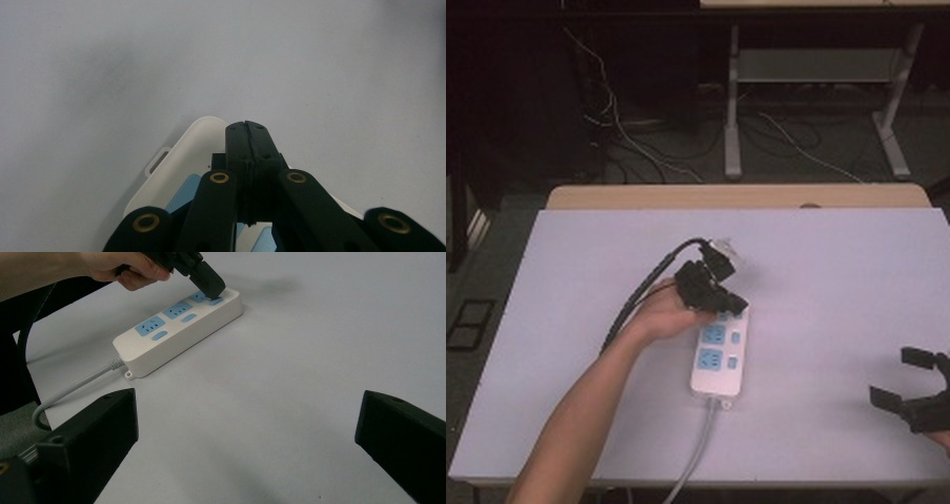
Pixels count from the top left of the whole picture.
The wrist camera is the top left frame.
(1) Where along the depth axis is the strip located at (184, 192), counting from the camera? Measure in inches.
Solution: It's about 3.6 inches away.
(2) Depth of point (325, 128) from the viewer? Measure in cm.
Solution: It's 16.5 centimeters away.
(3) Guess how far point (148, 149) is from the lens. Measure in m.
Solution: Approximately 0.143 meters.
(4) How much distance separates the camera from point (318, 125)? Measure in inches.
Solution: It's about 6.5 inches away.
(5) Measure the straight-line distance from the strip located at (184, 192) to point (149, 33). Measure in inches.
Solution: My estimate is 5.2 inches.
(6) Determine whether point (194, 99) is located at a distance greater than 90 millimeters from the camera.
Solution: yes
